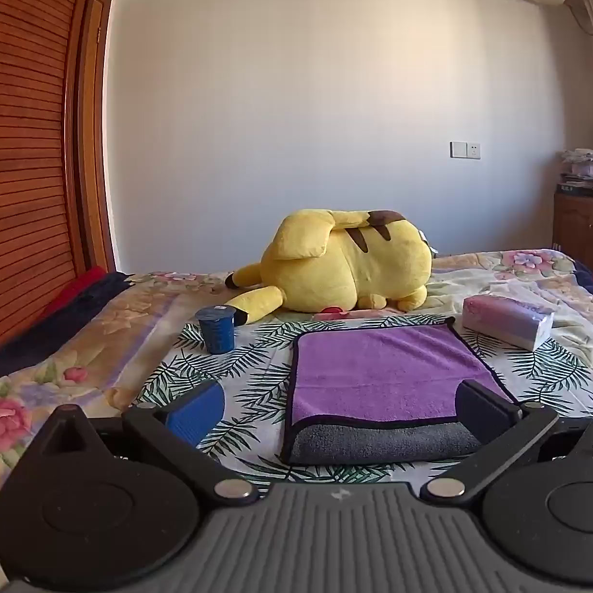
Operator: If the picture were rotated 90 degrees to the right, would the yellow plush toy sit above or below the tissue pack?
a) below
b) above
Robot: b)
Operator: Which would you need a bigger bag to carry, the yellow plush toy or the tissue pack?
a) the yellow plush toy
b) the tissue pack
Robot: a)
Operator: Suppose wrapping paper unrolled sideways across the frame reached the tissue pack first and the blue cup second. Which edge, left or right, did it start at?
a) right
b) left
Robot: a)
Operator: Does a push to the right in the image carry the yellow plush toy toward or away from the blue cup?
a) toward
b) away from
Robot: b)
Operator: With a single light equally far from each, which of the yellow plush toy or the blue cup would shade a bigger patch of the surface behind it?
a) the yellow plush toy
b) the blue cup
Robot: a)
